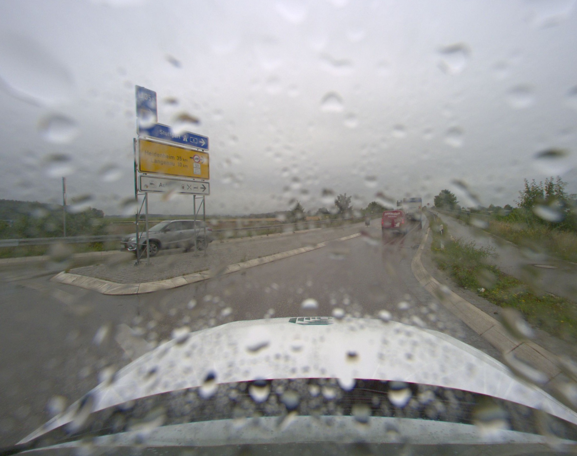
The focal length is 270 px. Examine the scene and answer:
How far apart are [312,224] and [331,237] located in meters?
14.4

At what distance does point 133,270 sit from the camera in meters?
7.69

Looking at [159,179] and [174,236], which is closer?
[159,179]

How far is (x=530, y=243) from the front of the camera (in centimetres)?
1010

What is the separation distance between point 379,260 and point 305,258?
275cm

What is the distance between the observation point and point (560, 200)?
627 inches

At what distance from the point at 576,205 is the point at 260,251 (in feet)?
65.0

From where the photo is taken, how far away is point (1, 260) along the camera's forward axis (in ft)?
40.0

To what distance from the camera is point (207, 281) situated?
7.35 metres

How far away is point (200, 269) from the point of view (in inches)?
297

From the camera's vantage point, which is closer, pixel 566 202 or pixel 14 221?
pixel 566 202

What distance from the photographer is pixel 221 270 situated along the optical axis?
7.78m

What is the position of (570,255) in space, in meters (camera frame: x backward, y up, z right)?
(-7.49, -0.84, 8.52)

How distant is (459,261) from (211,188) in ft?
27.5

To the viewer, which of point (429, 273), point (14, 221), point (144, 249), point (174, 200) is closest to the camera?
point (429, 273)

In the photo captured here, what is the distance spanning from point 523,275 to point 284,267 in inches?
237

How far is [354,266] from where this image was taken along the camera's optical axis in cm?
839

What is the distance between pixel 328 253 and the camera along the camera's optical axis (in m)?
11.5

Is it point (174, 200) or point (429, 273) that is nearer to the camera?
point (429, 273)

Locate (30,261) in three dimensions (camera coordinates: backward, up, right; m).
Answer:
(-12.48, -1.42, -11.12)

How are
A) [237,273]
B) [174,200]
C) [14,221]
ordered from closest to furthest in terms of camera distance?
[237,273], [174,200], [14,221]

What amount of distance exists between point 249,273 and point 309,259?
2874 mm

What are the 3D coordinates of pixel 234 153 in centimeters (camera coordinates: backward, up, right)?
(-992, 275, -196)
